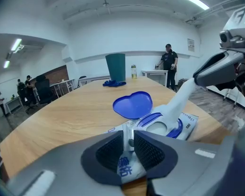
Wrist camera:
Query: From the camera's point of view, is the surface at (143, 52) more than 5 metres away?
Result: Nope.
Query: ok so the surface at (173, 52) and the white wet wipe seen at (178, 102), which one is further away from the camera in this shot
Result: surface at (173, 52)
Query: Between the surface at (183, 92) and the surface at (111, 30), how much farther out is the latter (m)?
Result: 1.77
